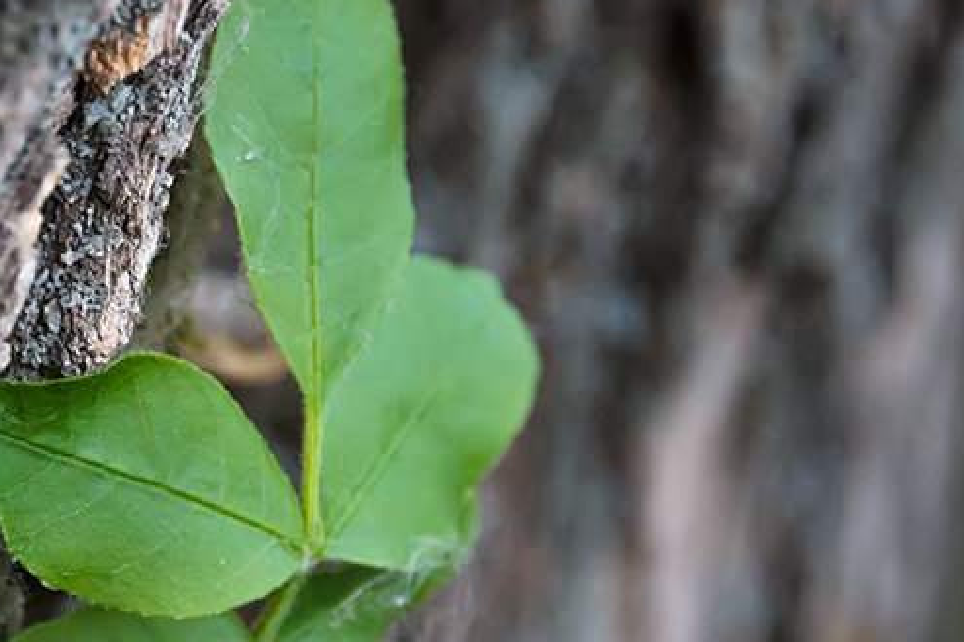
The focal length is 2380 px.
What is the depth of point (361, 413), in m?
0.220
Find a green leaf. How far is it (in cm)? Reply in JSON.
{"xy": [312, 141], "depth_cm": 20.1}
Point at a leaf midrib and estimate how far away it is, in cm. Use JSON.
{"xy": [145, 484], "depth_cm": 20.3}
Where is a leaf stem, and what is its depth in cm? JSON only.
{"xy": [310, 476], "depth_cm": 21.1}
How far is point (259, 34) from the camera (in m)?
0.200
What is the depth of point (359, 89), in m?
0.202
